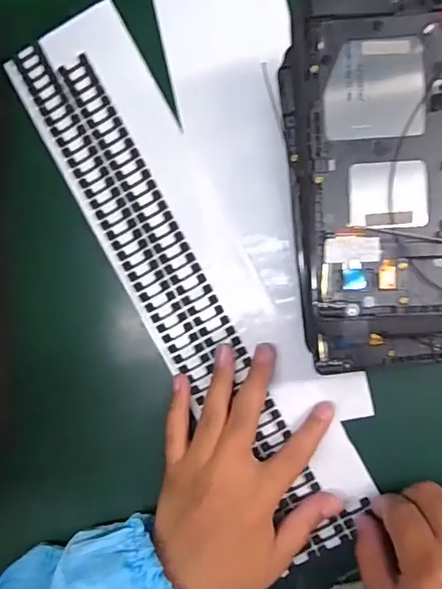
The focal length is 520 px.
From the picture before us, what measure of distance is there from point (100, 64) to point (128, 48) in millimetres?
19

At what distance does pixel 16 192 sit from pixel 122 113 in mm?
79

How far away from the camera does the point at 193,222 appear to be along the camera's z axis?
0.31m

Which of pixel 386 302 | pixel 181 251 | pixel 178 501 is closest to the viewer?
pixel 386 302

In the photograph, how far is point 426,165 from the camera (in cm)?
22.3

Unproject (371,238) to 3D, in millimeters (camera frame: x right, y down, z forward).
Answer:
(64, -24, 223)

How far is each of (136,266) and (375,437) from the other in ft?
0.57

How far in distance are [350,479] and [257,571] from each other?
0.08m

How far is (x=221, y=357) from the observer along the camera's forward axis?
29.6 centimetres

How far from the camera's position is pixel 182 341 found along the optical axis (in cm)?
30.8

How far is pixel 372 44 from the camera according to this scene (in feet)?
0.75

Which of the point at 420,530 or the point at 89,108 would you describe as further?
the point at 89,108

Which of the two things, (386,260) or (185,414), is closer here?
(386,260)

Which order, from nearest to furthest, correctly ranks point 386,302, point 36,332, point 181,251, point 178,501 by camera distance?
point 386,302 → point 178,501 → point 181,251 → point 36,332

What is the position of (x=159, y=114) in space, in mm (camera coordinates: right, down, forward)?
(-36, -105, 316)

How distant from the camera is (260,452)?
298 millimetres

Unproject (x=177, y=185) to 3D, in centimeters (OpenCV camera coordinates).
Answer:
(-2.5, -6.3, 31.2)

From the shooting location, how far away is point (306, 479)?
29.8 cm

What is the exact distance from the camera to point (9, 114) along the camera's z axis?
31.6cm

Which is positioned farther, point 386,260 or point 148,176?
point 148,176

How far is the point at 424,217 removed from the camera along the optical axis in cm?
22.2

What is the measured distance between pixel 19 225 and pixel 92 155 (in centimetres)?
6.2

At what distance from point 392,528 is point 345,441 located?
60 mm
